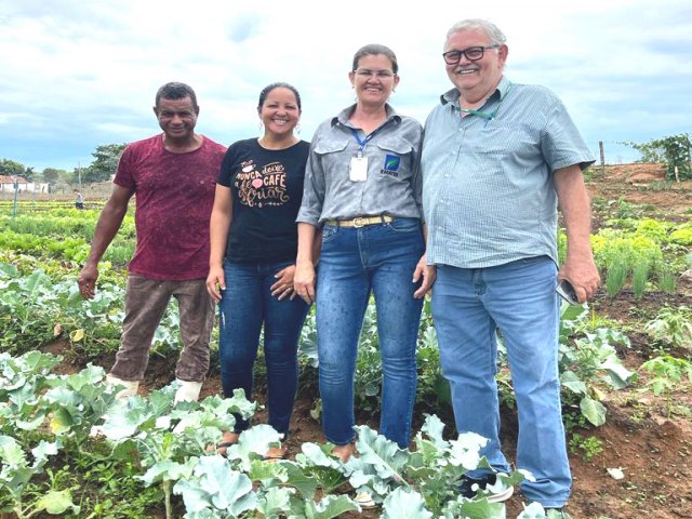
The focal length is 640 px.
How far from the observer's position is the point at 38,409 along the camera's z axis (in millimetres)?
2527

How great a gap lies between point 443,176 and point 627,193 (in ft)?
65.0

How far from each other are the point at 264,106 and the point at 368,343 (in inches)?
55.1

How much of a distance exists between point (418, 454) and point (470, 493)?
1.99ft

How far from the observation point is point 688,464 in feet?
9.93

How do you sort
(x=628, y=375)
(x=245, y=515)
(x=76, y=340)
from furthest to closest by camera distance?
1. (x=76, y=340)
2. (x=628, y=375)
3. (x=245, y=515)

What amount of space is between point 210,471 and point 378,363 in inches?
63.1

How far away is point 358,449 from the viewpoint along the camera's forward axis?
2.13 metres

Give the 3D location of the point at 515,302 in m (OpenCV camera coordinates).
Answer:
(0.61, 0.15, 2.30)

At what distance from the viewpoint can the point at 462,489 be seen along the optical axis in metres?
2.54

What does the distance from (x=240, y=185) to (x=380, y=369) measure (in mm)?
1235

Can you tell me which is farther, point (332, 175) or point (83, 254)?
point (83, 254)

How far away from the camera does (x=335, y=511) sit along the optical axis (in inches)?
72.1

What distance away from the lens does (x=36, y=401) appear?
246 centimetres

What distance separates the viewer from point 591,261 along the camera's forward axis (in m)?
2.28

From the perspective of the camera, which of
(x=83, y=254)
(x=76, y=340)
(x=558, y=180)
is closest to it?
(x=558, y=180)

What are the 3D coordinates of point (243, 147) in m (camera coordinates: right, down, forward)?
(-0.46, -0.50, 2.88)

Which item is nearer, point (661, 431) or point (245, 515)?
point (245, 515)

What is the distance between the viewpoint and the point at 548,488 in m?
2.33

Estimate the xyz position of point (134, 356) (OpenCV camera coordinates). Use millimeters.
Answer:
(-1137, 521, 3434)

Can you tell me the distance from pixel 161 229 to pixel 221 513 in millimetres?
1697

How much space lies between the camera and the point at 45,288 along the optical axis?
4953 mm

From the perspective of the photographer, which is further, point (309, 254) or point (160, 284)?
point (160, 284)
